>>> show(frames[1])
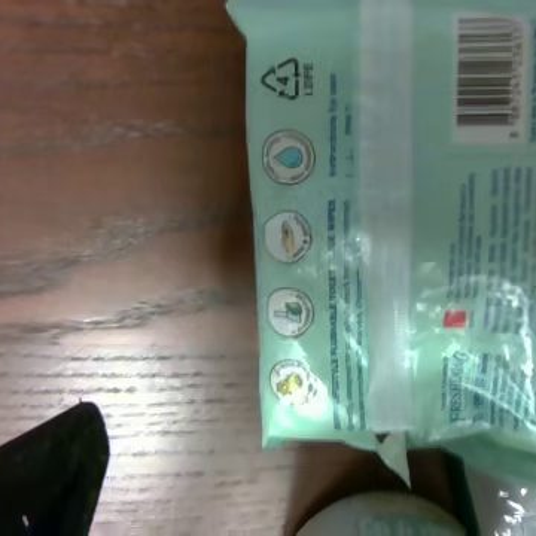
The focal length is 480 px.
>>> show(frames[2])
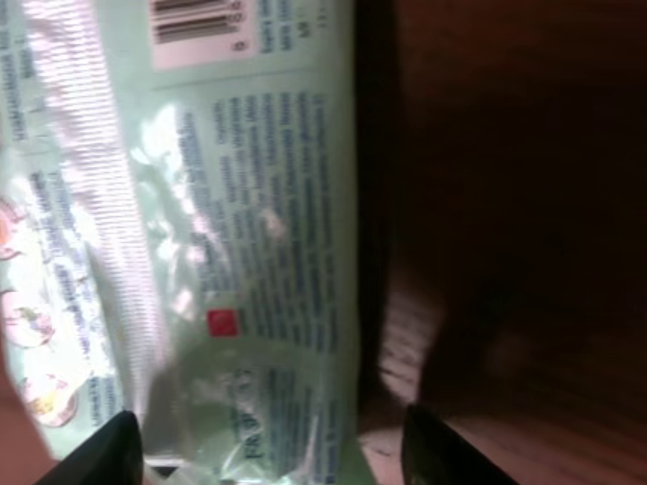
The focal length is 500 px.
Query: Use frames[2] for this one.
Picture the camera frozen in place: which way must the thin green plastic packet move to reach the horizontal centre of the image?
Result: Right.
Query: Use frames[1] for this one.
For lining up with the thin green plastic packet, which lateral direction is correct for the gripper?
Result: Right.
